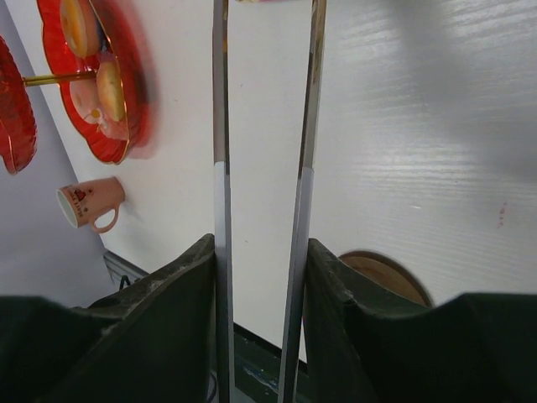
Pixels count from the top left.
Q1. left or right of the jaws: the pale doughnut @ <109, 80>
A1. left

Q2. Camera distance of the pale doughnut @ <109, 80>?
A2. 34.3 centimeters

